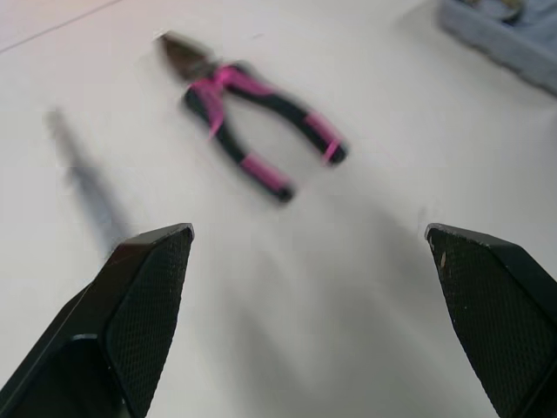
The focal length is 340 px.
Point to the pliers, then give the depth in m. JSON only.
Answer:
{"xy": [224, 78], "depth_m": 0.209}

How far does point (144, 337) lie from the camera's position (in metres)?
0.068

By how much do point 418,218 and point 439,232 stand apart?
7.8 centimetres

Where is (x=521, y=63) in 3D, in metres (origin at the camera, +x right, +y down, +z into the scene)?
(0.149, -0.089, 0.207)

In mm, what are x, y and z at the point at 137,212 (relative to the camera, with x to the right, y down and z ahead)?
(-77, 2, 185)

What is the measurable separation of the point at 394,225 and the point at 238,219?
3.13 inches

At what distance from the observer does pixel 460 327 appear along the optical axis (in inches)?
3.28

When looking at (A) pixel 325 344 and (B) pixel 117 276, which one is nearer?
(B) pixel 117 276

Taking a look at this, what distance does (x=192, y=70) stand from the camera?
8.45 inches

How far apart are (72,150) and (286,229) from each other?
0.145 m

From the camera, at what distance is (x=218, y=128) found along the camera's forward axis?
0.626 ft

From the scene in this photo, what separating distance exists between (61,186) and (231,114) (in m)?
0.110

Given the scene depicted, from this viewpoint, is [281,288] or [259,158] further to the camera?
[259,158]

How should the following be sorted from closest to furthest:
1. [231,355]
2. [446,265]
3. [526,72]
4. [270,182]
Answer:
1. [446,265]
2. [231,355]
3. [270,182]
4. [526,72]

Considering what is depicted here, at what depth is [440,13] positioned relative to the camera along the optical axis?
9.21 inches

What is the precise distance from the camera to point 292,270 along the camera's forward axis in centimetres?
16.5

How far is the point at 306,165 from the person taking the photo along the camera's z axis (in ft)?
0.645

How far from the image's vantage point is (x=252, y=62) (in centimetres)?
24.4
